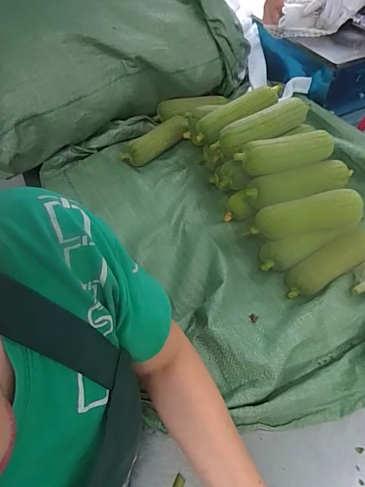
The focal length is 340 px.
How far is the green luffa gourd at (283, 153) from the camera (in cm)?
66.9
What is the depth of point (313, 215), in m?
0.592
